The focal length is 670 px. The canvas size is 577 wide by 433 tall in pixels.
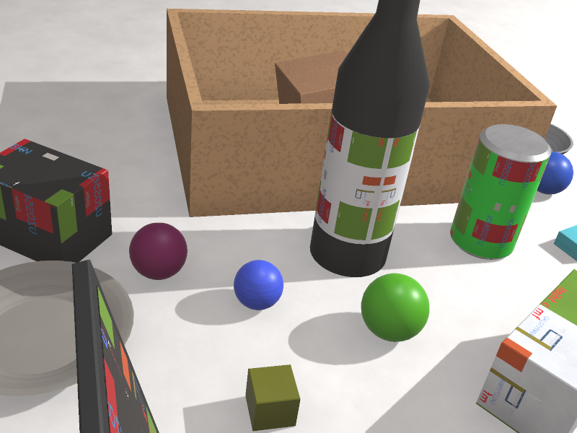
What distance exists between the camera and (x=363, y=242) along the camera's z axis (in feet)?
1.99

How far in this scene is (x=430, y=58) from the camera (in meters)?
0.92

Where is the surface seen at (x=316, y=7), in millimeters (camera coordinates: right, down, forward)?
(52, -381, 1229)

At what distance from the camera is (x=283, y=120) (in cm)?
63.7

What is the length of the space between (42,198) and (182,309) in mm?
148

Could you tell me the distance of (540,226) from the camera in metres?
0.73

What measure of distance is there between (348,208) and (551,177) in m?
0.30

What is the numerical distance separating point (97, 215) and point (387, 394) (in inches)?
11.76

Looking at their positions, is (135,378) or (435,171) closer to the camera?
(135,378)

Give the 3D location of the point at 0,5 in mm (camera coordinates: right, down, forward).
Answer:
(-461, -338, 1077)

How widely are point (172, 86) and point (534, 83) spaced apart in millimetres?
584

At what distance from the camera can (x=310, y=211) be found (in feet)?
2.33

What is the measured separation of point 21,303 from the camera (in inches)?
21.83

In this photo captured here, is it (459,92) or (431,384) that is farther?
(459,92)

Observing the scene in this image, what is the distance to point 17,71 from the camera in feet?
2.94

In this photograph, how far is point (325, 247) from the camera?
0.62 m

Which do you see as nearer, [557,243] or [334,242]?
[334,242]

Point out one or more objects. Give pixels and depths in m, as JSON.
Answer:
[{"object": "box", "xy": [52, 203], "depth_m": 0.552}, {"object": "ball", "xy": [258, 284], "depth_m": 0.556}, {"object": "can", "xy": [499, 190], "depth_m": 0.625}]
